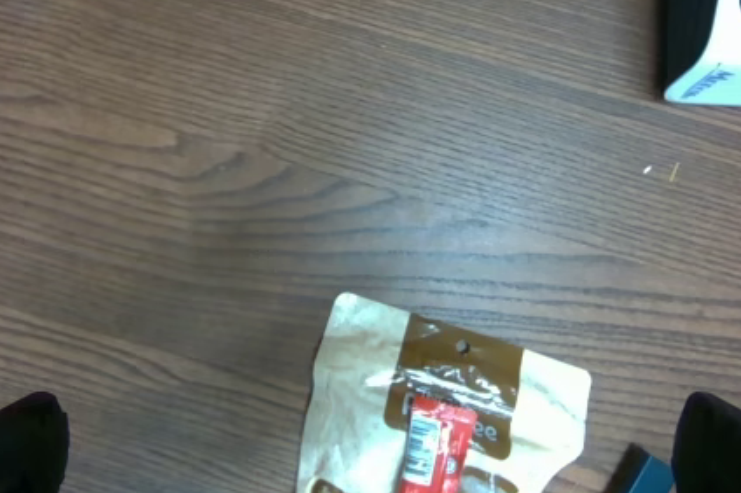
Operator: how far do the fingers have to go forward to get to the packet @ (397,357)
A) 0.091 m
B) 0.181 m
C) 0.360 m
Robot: B
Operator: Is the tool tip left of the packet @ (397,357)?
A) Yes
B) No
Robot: A
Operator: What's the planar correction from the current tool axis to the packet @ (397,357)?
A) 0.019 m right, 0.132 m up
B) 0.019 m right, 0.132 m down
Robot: B
